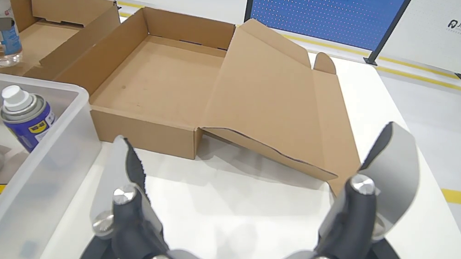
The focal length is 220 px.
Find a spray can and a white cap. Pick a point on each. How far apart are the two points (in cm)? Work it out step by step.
Spray can: pixel (27, 114), depth ≈ 20.9 cm
White cap: pixel (17, 99), depth ≈ 20.0 cm
Gap in the image plane ≈ 1.5 cm
Depth gap = 20.9 - 20.0 = 0.9 cm
Total distance = √(gap in the image plane² + depth gap²) = √(1.5² + 0.9²) = 1.7 cm
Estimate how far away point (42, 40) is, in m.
0.44
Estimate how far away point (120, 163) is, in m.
0.10
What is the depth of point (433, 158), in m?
1.47
